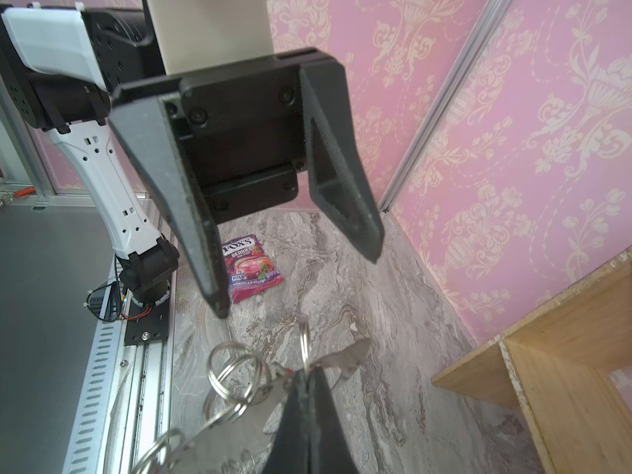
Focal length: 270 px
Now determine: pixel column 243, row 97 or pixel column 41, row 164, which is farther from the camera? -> pixel column 41, row 164
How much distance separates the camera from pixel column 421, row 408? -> about 22 inches
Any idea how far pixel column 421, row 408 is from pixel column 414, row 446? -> about 3 inches
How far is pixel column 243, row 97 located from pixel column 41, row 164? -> about 30 inches
